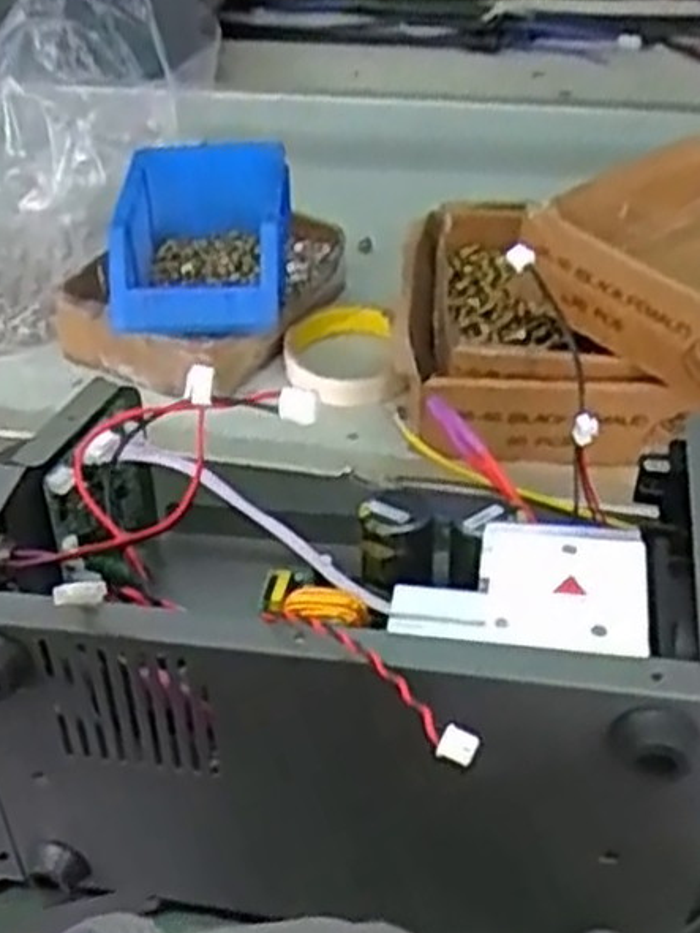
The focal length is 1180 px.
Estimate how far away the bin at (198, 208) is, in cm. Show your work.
Edge pixels: (202, 143), (200, 337)
True span ≈ 12.8 cm
Apparent span = √((202 - 200)² + (337 - 143)²) = 194 px
Depth = focal length × true span / apparent span = 1180 × 12.8 / 194 = 77.9 cm
